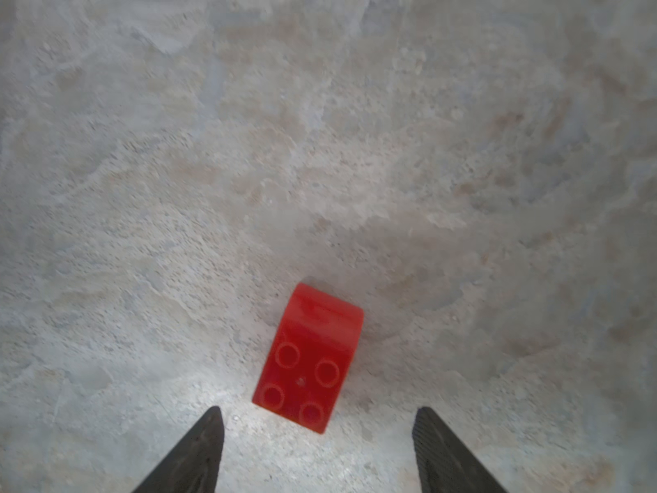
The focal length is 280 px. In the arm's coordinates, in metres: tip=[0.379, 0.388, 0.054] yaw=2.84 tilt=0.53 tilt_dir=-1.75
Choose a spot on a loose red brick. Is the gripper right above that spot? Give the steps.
Loose red brick: pixel (307, 358)
Where the gripper would land: (323, 403)
Offset right in the image ≈ -0.006 m
Offset up in the image ≈ 0.016 m
Image right, in the arm's axes = (cos(yaw), sin(yaw)) = (cos(2.84), sin(2.84)) = (-0.955, 0.297)
Image up, in the arm's axes = (-sin(yaw), cos(yaw)) = (-0.297, -0.955)
Move = offset right × image right + offset up × image up = -0.006 × (-0.955, 0.297) + 0.016 × (-0.297, -0.955) = (0.001, -0.017) m
New position = tip + move = (0.379, 0.388) + (0.001, -0.017) = (0.380, 0.371) m
Distance to move = √(0.001² + (-0.017)²) = 0.017 m
Lined up (within 0.02 m)? 0.017 < 0.02, so yes
